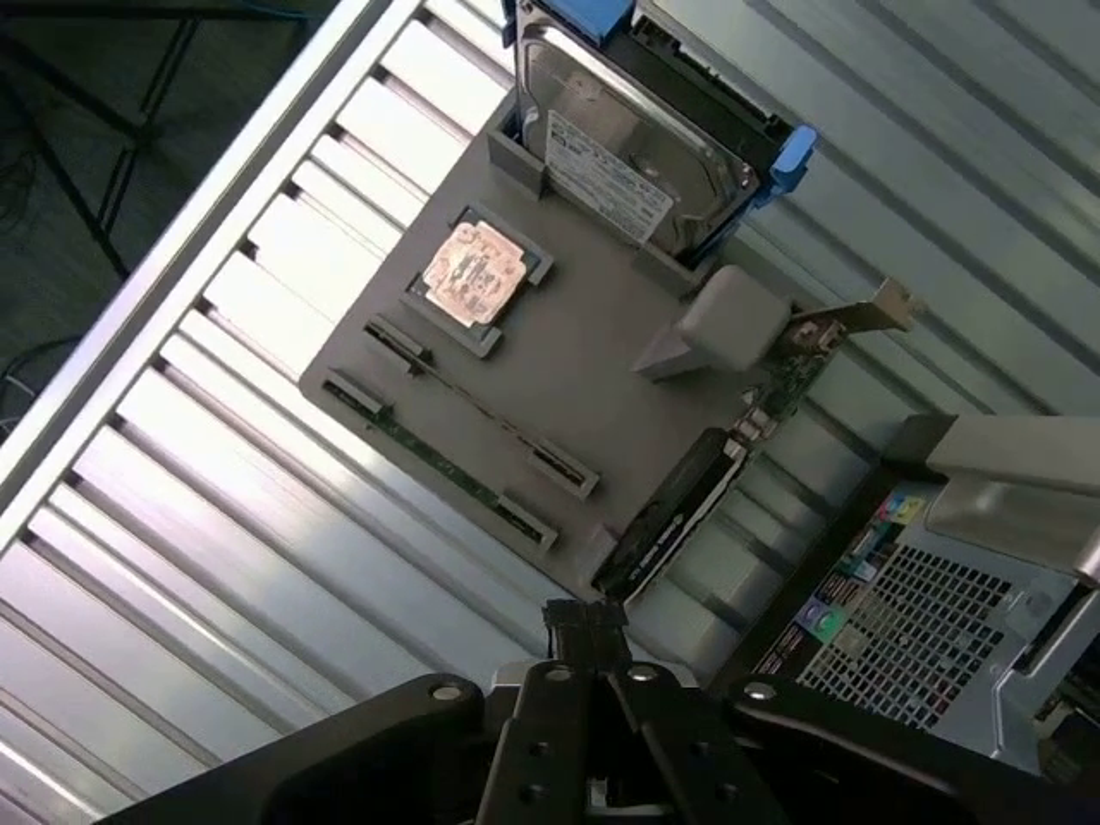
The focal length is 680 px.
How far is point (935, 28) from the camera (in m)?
0.38
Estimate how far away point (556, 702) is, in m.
0.10
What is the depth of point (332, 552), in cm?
37.2
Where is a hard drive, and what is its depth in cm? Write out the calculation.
Pixel: (640, 136)
Edges: (516, 41), (750, 207)
Apparent size = √((750 − 516)² + (207 − 41)²) = 287 px
Real size ≈ 10.1 cm
Distance from the camera = focal length × real size ÷ apparent size = 680 × 10.1 ÷ 287 = 23.9 cm
